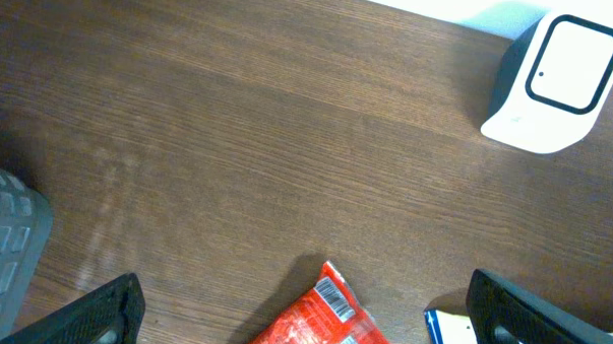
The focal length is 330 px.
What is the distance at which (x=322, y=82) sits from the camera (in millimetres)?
393

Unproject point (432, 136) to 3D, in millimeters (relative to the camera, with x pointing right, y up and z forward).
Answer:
(148, 42, 385)

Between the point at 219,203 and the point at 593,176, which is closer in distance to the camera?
the point at 219,203

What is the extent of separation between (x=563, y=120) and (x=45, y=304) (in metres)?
0.56

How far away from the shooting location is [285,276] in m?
0.35

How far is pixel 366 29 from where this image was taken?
41.0cm

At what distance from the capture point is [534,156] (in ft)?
1.27

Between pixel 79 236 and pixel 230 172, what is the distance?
0.558 ft

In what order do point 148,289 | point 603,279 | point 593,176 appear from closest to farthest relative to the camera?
point 148,289 → point 603,279 → point 593,176

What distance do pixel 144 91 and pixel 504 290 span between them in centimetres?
40.2

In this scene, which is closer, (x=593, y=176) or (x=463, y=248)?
(x=463, y=248)

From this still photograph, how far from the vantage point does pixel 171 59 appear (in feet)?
1.28

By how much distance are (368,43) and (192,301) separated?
35.8 centimetres

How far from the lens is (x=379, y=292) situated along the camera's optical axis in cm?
34.7

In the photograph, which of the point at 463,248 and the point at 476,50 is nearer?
the point at 463,248

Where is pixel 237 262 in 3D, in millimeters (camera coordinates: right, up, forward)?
(-73, -95, 348)

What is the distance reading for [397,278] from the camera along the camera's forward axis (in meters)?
0.35

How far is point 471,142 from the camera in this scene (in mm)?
386

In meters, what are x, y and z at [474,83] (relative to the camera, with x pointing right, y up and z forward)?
(0.206, 0.108, 0.402)

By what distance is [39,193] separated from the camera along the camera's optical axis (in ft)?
1.16

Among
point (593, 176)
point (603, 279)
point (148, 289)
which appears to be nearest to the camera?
point (148, 289)

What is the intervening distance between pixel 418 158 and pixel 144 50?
1.137ft

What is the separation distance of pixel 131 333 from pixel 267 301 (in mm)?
264
